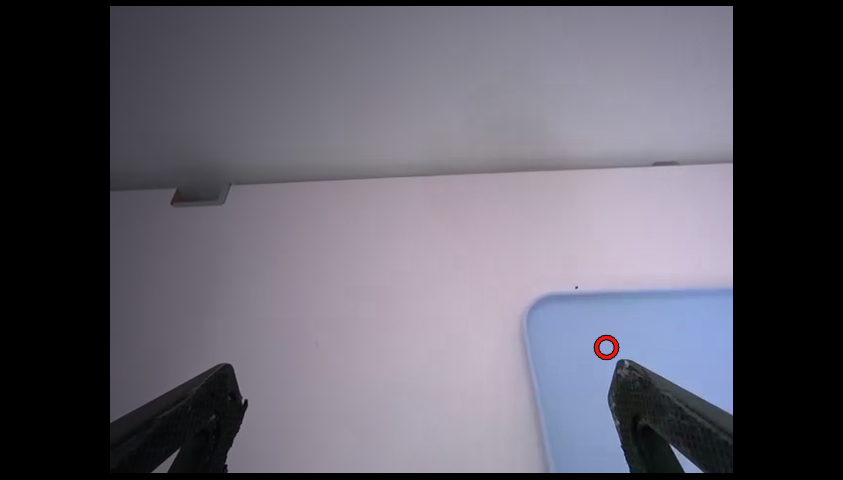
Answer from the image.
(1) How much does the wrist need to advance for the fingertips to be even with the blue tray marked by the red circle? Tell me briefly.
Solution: Still 7.5 inches.
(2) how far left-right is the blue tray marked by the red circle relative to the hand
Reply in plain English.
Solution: 6.3 inches to the right to line up with the blue tray marked by the red circle.
